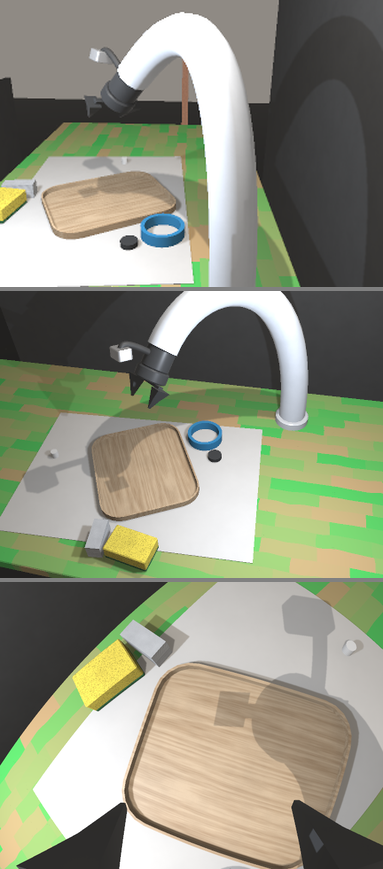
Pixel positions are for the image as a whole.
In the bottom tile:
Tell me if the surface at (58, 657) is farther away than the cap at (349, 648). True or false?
True

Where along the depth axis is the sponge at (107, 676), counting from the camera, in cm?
Roughly 34.6cm

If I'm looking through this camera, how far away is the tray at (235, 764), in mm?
Roughly 324mm

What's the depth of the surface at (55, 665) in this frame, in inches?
Roughly 23.5in

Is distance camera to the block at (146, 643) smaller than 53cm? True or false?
True

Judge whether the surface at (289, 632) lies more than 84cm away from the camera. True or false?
False

